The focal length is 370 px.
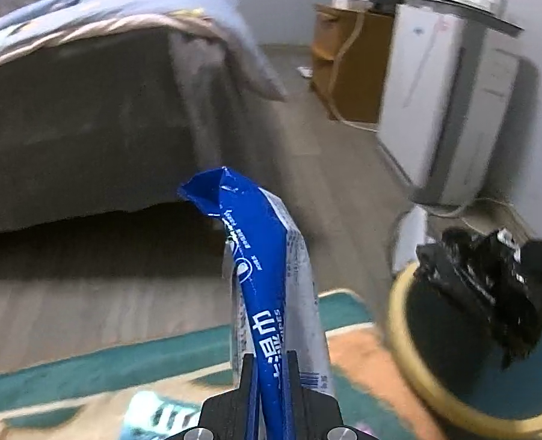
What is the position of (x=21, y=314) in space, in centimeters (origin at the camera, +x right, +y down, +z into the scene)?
(-53.0, 18.0, 63.7)

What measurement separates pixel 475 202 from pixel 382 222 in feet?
1.317

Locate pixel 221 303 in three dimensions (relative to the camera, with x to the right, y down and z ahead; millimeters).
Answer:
(-96, 162, 704)

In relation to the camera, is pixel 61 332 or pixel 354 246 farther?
pixel 354 246

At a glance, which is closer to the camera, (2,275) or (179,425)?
(179,425)

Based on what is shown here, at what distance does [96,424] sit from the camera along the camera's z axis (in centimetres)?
27.0

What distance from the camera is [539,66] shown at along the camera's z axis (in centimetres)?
76.9

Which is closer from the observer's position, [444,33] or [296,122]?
[444,33]

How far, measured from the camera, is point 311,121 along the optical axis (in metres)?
1.539

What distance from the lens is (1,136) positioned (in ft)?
1.952

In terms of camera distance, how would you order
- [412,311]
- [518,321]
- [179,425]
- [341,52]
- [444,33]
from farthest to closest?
1. [341,52]
2. [444,33]
3. [412,311]
4. [179,425]
5. [518,321]

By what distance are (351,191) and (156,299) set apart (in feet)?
2.122

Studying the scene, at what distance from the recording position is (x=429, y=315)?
1.294 ft

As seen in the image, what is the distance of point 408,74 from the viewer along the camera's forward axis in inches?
40.55

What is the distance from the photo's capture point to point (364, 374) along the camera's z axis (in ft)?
1.070

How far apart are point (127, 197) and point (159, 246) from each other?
0.172 m

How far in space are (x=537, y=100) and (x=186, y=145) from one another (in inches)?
36.41

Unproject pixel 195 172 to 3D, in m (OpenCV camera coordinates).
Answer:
(-0.141, -0.091, 0.687)

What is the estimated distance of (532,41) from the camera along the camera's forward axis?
0.776m

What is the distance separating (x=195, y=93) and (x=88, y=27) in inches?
10.13

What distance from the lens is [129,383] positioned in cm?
30.4

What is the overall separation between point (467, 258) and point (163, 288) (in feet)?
2.053

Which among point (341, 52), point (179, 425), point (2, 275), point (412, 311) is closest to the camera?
point (179, 425)
